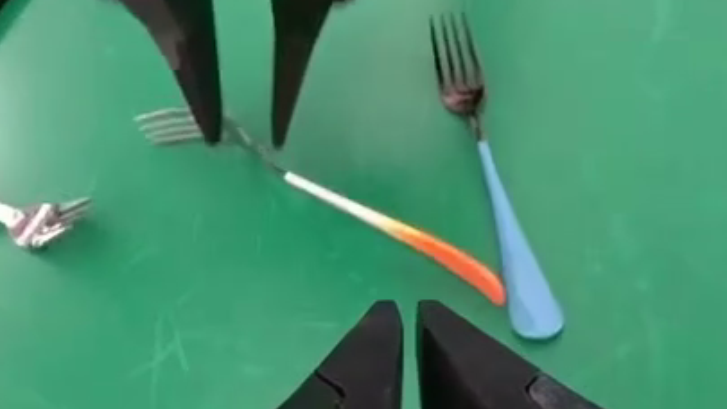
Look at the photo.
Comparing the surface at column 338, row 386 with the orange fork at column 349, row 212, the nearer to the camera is the surface at column 338, row 386.
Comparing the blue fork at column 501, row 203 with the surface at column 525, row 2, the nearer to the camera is the blue fork at column 501, row 203.
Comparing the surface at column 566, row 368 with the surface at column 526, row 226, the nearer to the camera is the surface at column 566, row 368.
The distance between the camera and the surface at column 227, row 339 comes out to 22.9 cm.
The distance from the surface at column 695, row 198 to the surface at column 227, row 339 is 19.3 cm.
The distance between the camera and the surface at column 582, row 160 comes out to 25.0 cm.
